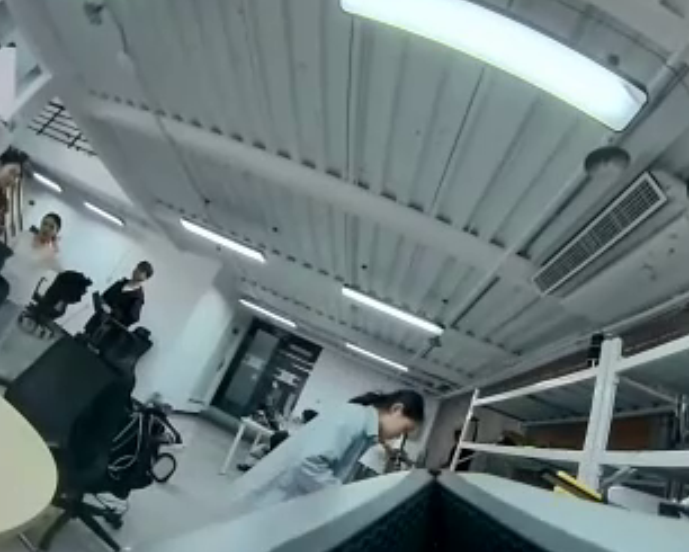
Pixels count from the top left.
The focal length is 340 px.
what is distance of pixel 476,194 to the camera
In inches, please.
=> roughly 86.5 in
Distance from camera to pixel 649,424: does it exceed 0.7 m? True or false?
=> true
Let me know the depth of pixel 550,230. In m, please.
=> roughly 2.105 m
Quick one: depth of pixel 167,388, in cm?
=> roughly 549.7 cm
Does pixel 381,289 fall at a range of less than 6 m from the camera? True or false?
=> true
